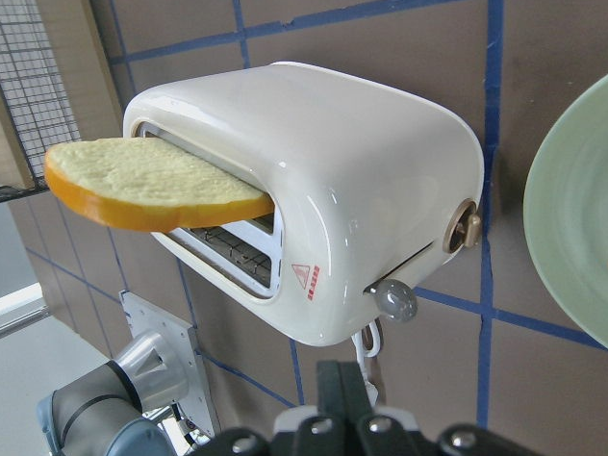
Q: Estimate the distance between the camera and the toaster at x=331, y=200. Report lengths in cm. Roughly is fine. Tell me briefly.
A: Estimated at 22 centimeters.
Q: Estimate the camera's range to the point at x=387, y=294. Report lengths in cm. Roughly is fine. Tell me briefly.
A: Somewhere near 23 centimeters.
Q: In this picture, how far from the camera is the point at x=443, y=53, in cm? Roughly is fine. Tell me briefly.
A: 31 centimeters, roughly.
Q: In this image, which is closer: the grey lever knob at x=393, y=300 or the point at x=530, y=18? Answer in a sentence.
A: The grey lever knob at x=393, y=300 sits closer.
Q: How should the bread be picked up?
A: Gently, by its exposed end, without squashing it.
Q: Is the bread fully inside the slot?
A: No, the bread is sticking most of the way out of the slot.
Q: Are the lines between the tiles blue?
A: Yes, they are blue.
